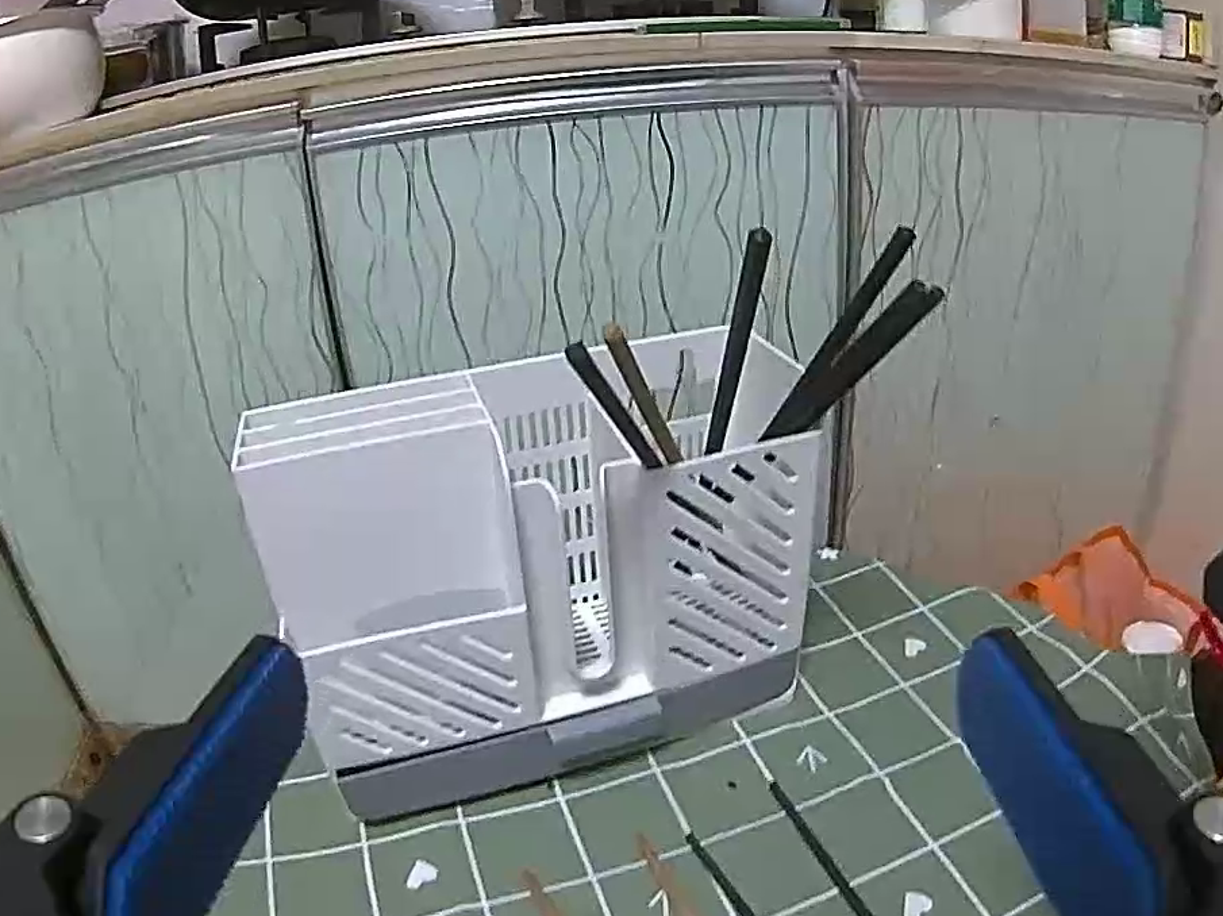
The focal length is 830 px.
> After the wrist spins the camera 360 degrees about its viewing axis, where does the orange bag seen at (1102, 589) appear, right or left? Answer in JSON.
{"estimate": "right"}
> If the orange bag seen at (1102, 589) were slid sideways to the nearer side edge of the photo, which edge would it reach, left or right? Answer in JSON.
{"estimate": "right"}
